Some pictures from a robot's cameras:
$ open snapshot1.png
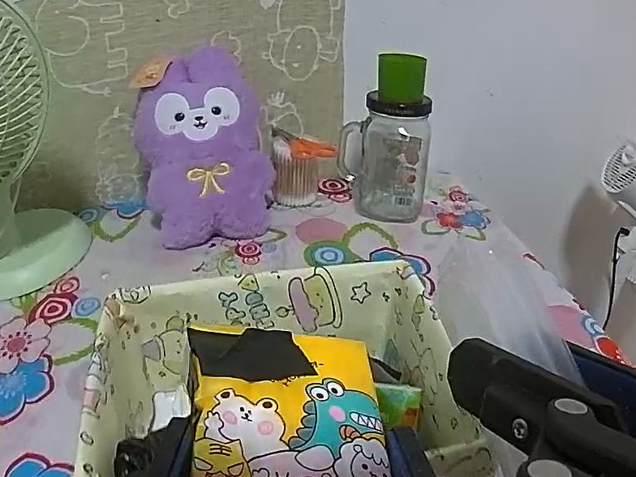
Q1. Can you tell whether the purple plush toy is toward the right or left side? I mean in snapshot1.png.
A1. left

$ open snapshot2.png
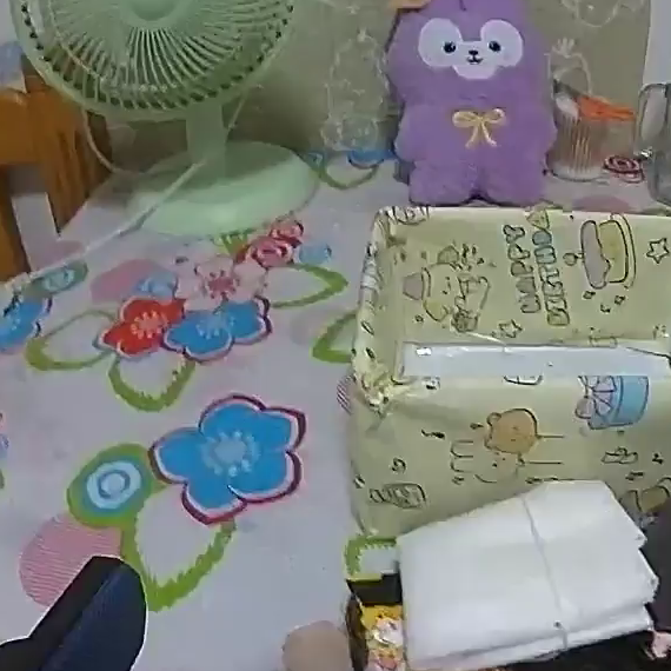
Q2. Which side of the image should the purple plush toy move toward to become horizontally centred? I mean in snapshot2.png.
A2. left

